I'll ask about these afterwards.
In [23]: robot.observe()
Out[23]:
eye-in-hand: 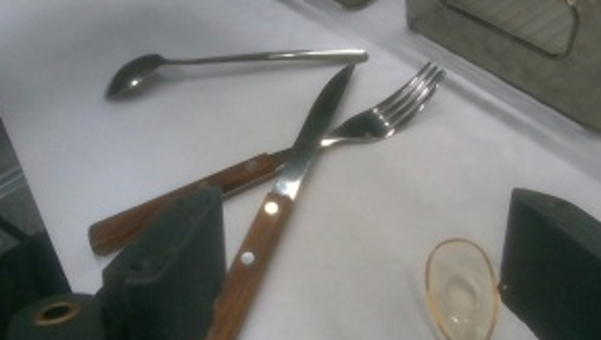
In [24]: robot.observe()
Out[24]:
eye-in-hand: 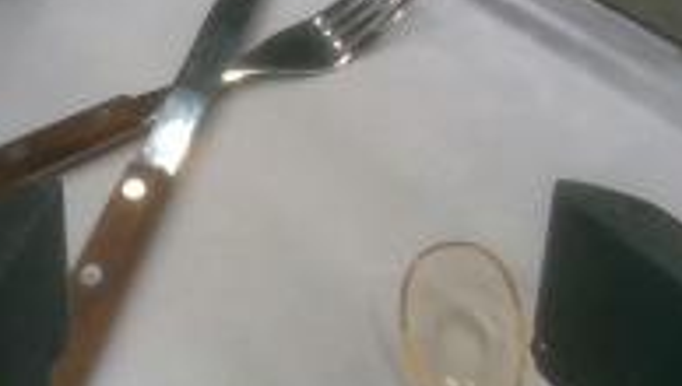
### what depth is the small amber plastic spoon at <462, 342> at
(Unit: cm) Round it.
19 cm

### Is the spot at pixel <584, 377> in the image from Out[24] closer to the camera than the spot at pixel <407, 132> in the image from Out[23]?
yes

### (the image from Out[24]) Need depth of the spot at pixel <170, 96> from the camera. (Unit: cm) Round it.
23 cm

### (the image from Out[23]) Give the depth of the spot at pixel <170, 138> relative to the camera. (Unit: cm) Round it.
28 cm

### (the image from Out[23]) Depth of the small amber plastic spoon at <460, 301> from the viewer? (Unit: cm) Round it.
18 cm

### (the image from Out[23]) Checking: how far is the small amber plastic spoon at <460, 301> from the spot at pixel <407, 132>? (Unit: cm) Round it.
10 cm

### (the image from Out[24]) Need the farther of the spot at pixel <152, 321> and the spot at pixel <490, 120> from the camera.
the spot at pixel <490, 120>

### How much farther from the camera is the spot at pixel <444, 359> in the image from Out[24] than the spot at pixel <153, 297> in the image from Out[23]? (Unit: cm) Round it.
12 cm

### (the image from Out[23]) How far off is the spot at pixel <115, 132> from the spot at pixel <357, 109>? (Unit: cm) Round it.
15 cm

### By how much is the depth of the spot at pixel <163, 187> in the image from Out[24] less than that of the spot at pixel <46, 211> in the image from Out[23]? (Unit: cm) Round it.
5 cm

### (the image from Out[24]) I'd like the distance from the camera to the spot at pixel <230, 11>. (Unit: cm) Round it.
25 cm

